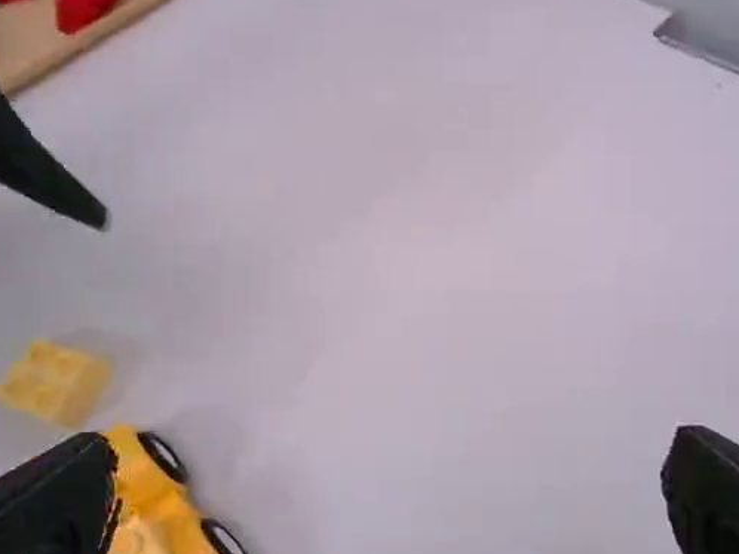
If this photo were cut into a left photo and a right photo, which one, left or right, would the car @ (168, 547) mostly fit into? left
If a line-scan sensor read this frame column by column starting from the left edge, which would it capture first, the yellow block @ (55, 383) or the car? the yellow block
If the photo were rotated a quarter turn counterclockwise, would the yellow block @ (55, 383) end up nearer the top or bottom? bottom
